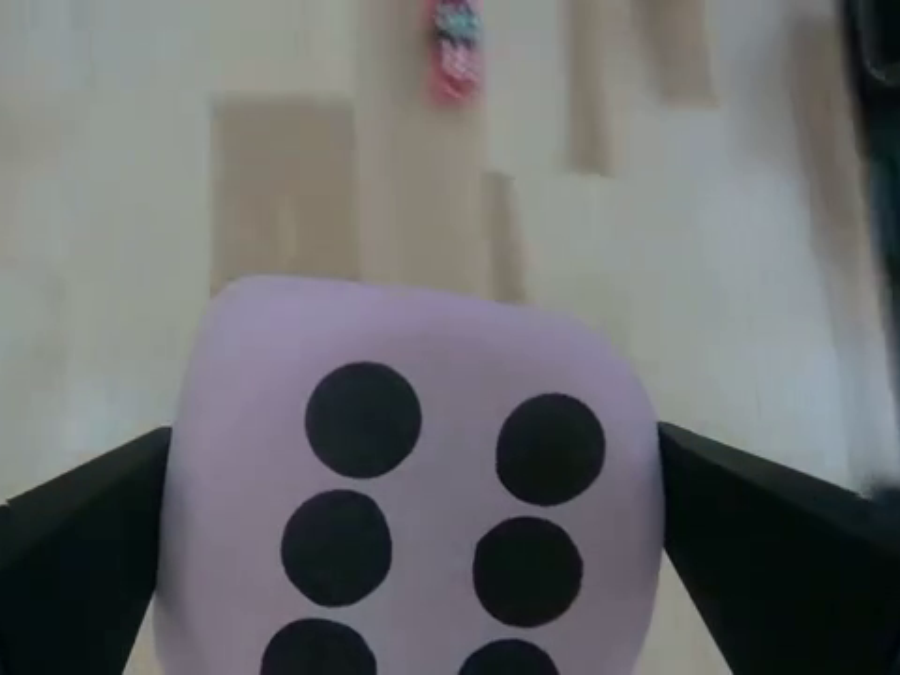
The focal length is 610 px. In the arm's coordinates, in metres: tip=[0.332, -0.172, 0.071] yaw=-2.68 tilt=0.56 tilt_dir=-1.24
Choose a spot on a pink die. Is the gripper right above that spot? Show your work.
Pink die: pixel (411, 516)
Spot straight below the gripper: (420, 449)
Offset right in the image ≈ -0.005 m
Offset up in the image ≈ -0.010 m
Image right, in the arm's axes = (cos(yaw), sin(yaw)) = (cos(-2.68), sin(-2.68)) = (-0.895, -0.445)
Image up, in the arm's axes = (-sin(yaw), cos(yaw)) = (0.445, -0.895)
Move = offset right × image right + offset up × image up = -0.005 × (-0.895, -0.445) + (-0.010) × (0.445, -0.895) = (0.000, 0.011) m
Goal = tip + move = (0.332, -0.172) + (0.000, 0.011) = (0.332, -0.161) m
Distance to move = √(0.000² + 0.011²) = 0.011 m
Lined up (within 0.02 m)? 0.011 < 0.02, so yes
